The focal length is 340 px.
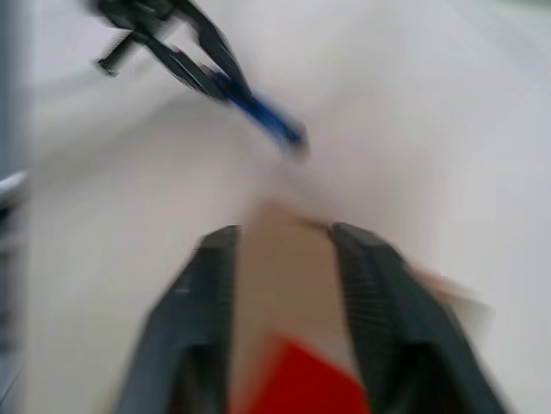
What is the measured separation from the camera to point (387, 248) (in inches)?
3.02

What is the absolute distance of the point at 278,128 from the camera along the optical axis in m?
0.20

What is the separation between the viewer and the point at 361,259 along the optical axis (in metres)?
0.08

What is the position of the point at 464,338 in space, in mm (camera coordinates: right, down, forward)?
(35, 24, 60)

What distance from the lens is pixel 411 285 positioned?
6.7 cm

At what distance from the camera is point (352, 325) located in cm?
7.7

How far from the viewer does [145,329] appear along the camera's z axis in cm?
6.3

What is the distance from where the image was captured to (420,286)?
0.218ft

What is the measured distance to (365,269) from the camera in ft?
0.24

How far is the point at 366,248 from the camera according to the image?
0.251 feet
